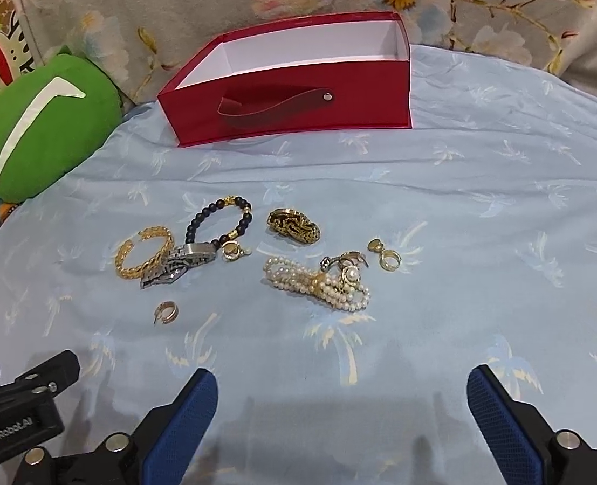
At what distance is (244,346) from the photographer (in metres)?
0.190

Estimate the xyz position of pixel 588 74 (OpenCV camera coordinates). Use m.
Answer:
(0.546, -0.365, 0.410)

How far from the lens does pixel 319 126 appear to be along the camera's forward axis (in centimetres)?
40.3

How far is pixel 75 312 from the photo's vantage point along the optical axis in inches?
9.50

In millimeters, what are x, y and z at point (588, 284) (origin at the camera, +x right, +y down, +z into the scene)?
(203, 24, 170)

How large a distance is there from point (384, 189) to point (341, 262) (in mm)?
91

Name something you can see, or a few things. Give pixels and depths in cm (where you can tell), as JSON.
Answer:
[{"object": "red box", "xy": [287, 92], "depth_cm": 37.3}, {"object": "blue bedspread", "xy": [530, 254], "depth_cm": 20.2}, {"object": "gold bangle", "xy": [143, 254]}]

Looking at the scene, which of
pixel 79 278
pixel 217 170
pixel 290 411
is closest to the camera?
pixel 290 411

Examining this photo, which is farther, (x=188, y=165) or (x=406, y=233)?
(x=188, y=165)

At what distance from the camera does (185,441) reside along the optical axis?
8.1 cm

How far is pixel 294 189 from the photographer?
29.9 cm

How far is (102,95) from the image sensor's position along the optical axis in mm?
567

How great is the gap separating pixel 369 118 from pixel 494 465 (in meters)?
0.376

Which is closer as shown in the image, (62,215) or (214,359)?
(214,359)

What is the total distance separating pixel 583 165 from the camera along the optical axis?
285mm

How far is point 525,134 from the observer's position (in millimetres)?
345

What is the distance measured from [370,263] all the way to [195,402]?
158 mm

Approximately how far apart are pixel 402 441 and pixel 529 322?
10.7cm
